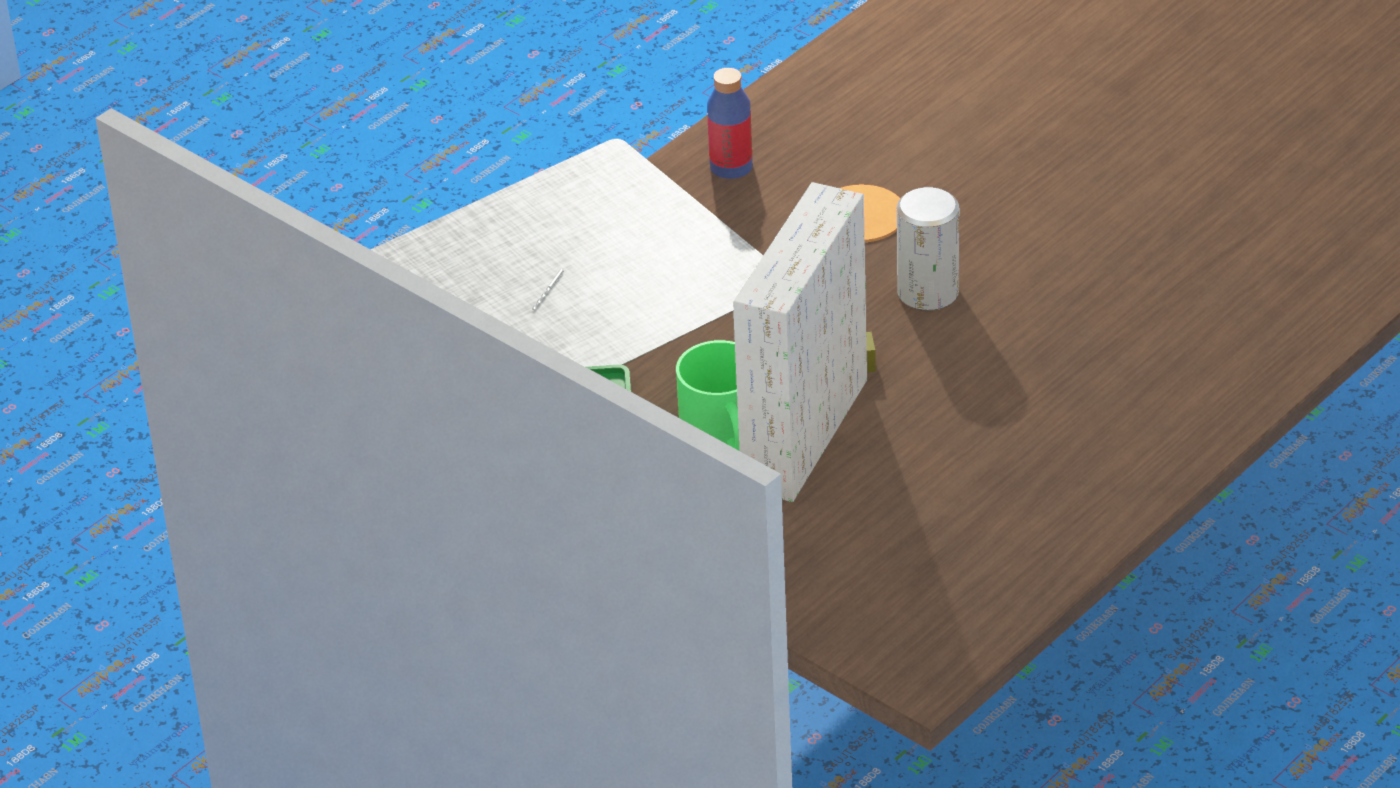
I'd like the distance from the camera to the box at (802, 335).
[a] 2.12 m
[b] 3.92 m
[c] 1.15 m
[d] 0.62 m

[b]

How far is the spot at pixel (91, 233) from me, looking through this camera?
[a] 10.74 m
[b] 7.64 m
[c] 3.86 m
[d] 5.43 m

[d]

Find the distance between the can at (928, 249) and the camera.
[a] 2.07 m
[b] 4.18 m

[b]

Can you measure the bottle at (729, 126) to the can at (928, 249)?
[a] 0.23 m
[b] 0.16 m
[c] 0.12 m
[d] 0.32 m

[d]

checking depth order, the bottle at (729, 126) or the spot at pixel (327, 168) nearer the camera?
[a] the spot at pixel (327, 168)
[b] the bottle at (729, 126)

[b]

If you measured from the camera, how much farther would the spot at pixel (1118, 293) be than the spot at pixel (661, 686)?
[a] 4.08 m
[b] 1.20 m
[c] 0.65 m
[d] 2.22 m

[c]

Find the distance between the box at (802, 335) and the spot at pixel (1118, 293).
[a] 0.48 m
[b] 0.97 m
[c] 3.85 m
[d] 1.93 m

[a]

